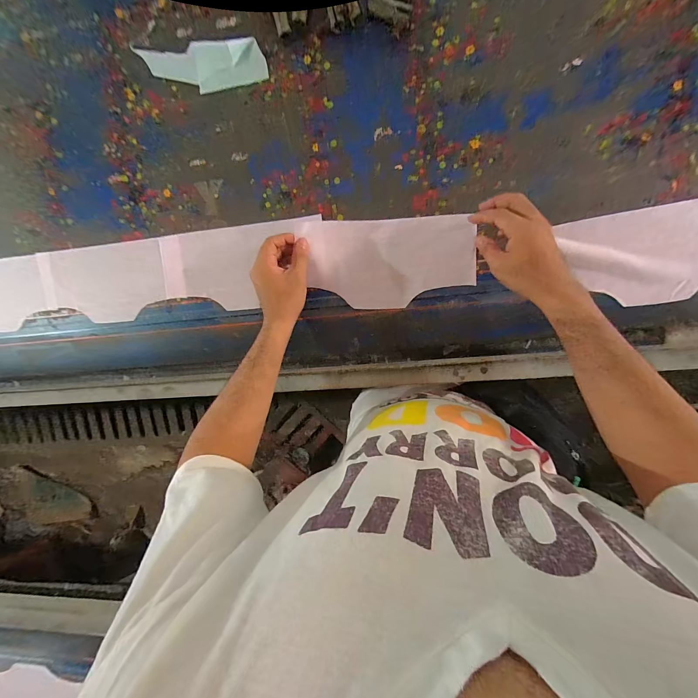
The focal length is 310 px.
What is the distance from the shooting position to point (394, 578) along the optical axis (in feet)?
0.639

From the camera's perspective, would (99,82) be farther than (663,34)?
Yes

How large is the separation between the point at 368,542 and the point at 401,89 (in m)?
0.590

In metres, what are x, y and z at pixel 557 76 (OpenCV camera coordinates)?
(0.297, -0.389, 0.447)

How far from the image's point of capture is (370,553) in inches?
8.30

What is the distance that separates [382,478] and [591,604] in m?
0.154

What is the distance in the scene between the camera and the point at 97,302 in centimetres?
57.7

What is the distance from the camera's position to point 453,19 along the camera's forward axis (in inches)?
18.06

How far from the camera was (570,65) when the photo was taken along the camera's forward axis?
44.4 centimetres

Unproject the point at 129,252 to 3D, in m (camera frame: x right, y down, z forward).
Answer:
(-0.388, -0.170, 0.553)

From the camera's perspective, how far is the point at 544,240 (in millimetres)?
375

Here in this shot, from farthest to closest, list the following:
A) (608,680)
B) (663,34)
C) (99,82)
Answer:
(99,82)
(663,34)
(608,680)

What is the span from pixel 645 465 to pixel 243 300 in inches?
22.70

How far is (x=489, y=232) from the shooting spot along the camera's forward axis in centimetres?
46.4

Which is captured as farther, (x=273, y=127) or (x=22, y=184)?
(x=22, y=184)

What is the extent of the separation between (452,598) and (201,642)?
0.475 feet

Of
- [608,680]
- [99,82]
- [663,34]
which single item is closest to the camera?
[608,680]

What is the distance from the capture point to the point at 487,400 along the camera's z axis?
57.0 cm

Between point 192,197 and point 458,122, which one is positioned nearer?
point 458,122

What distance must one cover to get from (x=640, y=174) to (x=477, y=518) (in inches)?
20.86

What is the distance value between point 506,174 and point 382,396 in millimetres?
416

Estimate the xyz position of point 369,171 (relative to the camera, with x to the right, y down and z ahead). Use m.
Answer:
(0.032, -0.279, 0.492)

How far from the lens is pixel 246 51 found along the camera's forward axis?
0.499m
